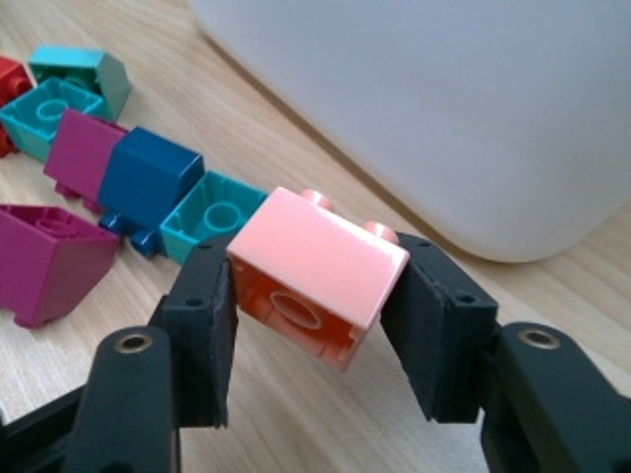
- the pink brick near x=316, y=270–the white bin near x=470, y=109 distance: 7.7 cm.
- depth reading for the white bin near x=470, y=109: 13.0 cm.
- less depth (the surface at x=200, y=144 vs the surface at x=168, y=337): The surface at x=168, y=337.
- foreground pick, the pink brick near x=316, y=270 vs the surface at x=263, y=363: The pink brick near x=316, y=270.
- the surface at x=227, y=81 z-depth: 23.1 cm.
